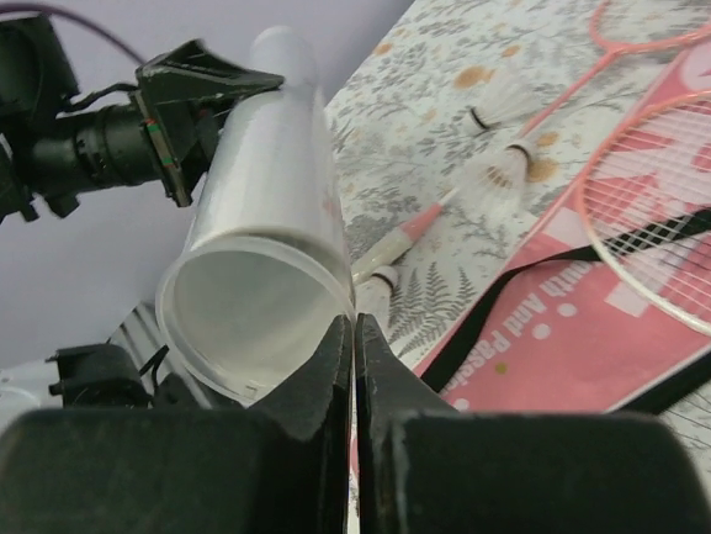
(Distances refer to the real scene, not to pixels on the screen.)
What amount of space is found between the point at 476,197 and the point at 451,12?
38.8 cm

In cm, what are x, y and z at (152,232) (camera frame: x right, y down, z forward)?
(-30.6, -5.2, 72.6)

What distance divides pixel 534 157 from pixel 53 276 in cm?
63.8

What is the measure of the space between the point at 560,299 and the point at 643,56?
0.273 m

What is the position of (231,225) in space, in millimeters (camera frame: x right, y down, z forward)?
(-43, -14, 166)

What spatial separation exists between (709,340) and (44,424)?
1.116ft

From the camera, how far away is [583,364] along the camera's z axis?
312 millimetres

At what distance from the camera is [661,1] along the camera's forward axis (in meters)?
0.472

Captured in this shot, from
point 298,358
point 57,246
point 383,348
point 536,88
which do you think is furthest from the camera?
point 57,246

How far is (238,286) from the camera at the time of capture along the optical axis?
0.581ft

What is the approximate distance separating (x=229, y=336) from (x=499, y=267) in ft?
0.937

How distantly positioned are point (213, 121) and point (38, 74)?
0.118 metres

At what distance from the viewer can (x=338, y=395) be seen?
8.6 centimetres

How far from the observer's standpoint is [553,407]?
307mm

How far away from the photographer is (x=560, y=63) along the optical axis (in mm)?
509

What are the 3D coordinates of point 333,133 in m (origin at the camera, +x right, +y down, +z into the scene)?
(-0.032, -0.193, 0.699)

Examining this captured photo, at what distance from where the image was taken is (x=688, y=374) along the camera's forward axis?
279mm

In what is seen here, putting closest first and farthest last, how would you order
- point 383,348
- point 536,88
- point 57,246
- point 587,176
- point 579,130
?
point 383,348, point 587,176, point 579,130, point 536,88, point 57,246

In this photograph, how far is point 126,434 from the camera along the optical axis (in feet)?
0.108

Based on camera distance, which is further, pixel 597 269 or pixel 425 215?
pixel 425 215

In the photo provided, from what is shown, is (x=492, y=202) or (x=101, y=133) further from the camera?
(x=492, y=202)

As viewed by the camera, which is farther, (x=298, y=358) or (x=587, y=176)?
(x=587, y=176)

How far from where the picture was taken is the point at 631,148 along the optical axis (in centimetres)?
38.1
